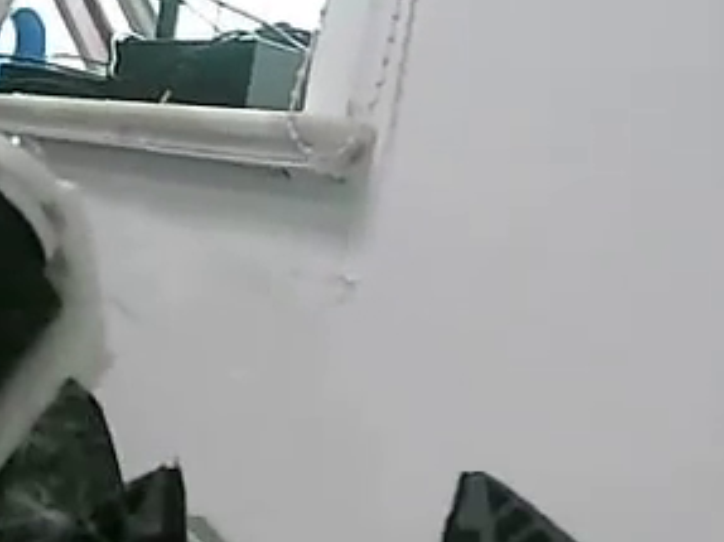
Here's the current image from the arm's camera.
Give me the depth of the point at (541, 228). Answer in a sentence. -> The camera is separated from the point at (541, 228) by 57.6 centimeters.
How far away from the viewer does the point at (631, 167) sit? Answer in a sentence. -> The point at (631, 167) has a depth from the camera of 54.4 centimeters.
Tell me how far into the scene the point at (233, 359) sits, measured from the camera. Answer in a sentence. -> The distance between the lens and the point at (233, 359) is 72.8 centimeters.
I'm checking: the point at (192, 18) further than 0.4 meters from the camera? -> yes
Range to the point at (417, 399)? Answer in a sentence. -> Along the camera's viewing axis, the point at (417, 399) is 62.8 centimeters out.
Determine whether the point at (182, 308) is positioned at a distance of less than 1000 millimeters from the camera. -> yes
